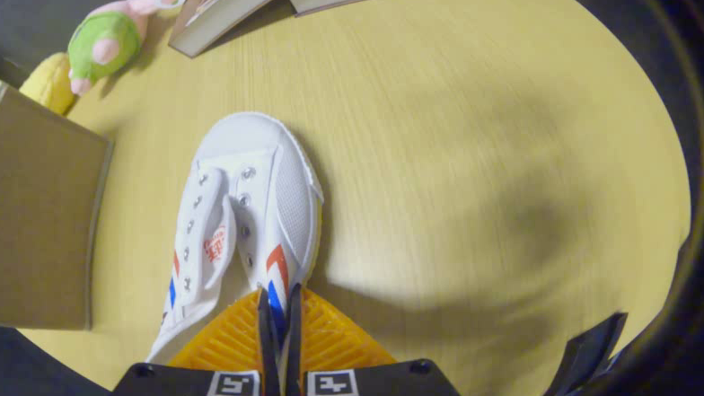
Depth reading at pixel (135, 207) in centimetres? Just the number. 23
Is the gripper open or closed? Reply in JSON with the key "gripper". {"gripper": "closed"}
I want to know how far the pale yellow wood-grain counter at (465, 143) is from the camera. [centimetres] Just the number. 19
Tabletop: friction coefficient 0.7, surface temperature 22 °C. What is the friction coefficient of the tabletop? It is 0.7.
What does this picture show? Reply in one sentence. A white sneaker with red and blue stripes lies on a pale wood-grain table at the gripper's orange fingers, with boxy objects and soft toys around the edges.
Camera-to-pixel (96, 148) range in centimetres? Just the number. 24
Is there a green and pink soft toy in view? Yes, there is a green and pink soft toy at the top left.
